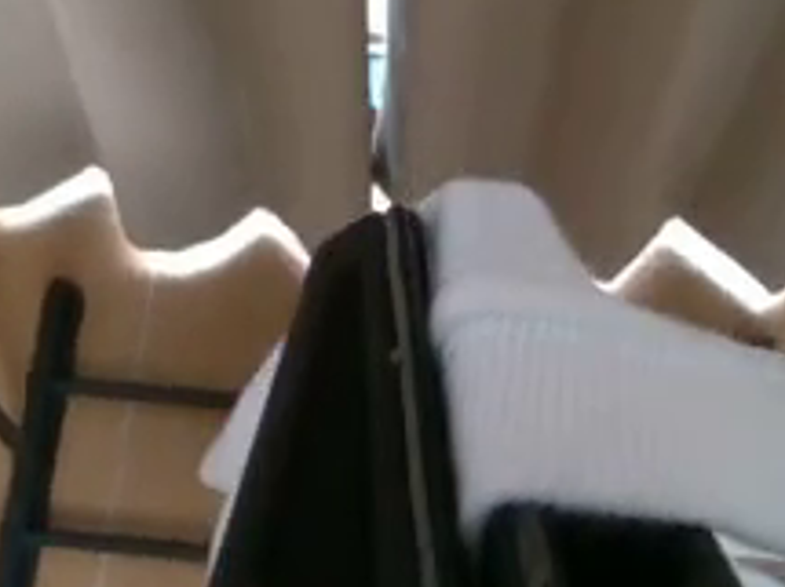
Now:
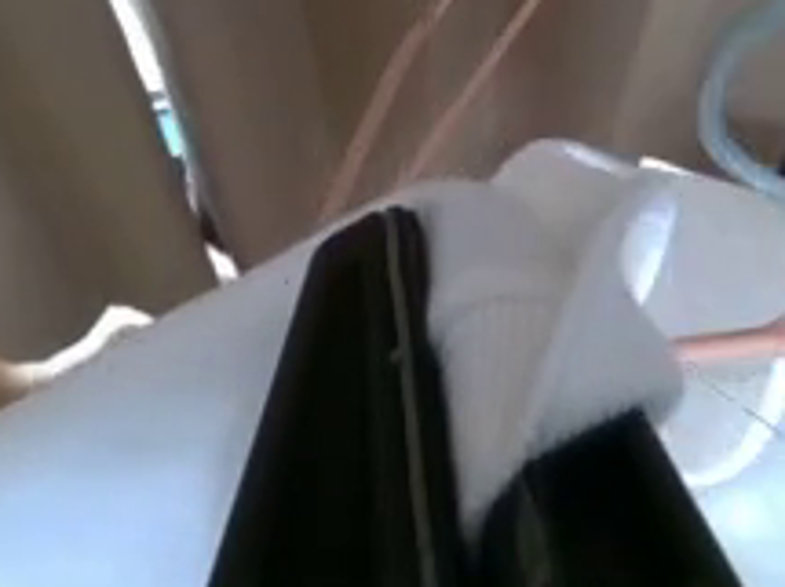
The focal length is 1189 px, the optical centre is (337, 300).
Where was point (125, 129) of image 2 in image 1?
[335, 67]
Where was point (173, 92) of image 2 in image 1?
[395, 41]
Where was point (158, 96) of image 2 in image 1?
[377, 40]
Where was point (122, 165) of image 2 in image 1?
[311, 101]
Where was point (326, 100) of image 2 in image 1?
[552, 79]
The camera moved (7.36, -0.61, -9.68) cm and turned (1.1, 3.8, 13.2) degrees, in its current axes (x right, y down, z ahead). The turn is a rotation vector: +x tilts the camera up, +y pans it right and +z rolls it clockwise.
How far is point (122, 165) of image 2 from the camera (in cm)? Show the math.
Match in image 1: (311, 101)
Lens distortion: small
With the camera's turn undone = (311, 101) rotated by (-1.1, -3.8, -13.2) degrees = (190, 144)
Disparity in x = 190 − 122 = 68 px
Pixels from centre = 190 − 337 = -147 px
Depth = (focal length × move right − pixels from centre × move ahead) ÷ disparity = (1189 × 7.36 − (-147) × (-9.68)) ÷ 68 = (8751.04 − 1422.96) ÷ 68 = 7328.08 ÷ 68 = 107.8 cm
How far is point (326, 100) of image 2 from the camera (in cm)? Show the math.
Match in image 1: (552, 79)
Lens distortion: small
With the camera's turn undone = (552, 79) rotated by (-1.1, -3.8, -13.2) degrees = (419, 70)
Disparity in x = 419 − 326 = 93 px
Pixels from centre = 419 − 337 = 82 px
Depth = (focal length × move right − pixels from centre × move ahead) ÷ disparity = (1189 × 7.36 − 82 × (-9.68)) ÷ 93 = (8751.04 − (-793.76)) ÷ 93 = 9544.8 ÷ 93 = 102.6 cm
